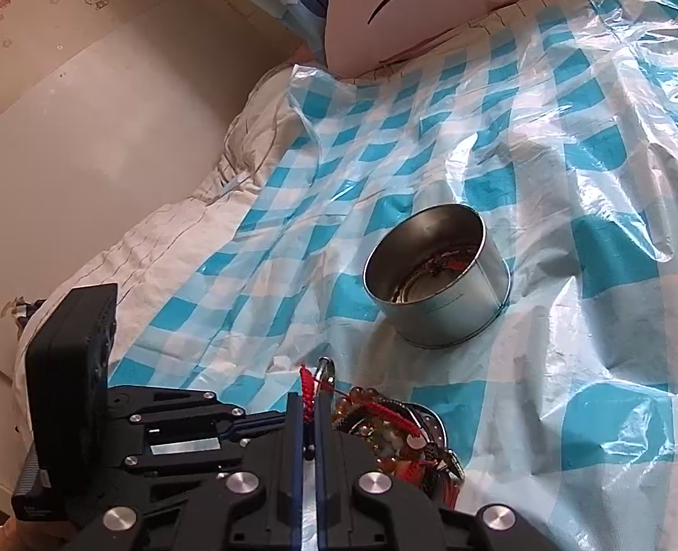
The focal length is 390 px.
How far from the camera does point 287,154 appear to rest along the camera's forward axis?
2.447 ft

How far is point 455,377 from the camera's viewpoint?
23.3 centimetres

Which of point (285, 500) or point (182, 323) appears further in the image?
point (182, 323)

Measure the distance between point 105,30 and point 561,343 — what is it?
4.227 ft

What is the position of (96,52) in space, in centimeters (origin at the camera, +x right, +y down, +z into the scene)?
(-66.2, -65.5, 82.4)

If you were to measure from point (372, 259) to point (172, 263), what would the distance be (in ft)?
1.300

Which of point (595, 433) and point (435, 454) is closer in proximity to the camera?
point (595, 433)

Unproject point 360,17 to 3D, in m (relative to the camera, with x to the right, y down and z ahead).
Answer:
(0.063, -0.621, 0.796)

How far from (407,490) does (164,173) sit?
1.030m

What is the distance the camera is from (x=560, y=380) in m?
0.176

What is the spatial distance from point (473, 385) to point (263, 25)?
1.408m

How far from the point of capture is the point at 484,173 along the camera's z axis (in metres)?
0.355

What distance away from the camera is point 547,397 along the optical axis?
0.564ft

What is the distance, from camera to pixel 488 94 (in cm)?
49.3

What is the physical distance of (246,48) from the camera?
118.2 cm

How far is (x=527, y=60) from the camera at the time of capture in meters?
0.478

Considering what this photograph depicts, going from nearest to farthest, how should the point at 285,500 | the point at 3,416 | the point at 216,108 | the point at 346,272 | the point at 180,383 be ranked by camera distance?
the point at 285,500 → the point at 346,272 → the point at 180,383 → the point at 3,416 → the point at 216,108
